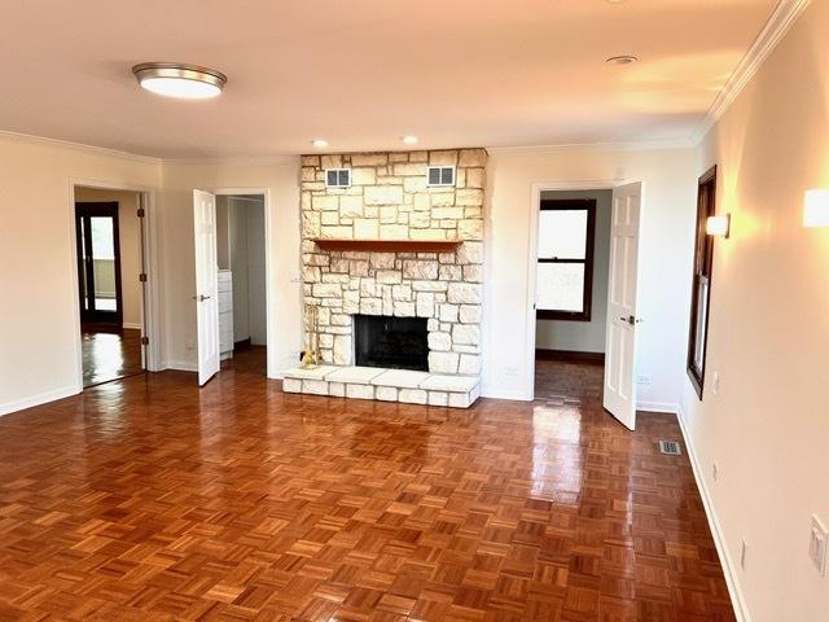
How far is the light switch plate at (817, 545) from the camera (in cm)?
155.9
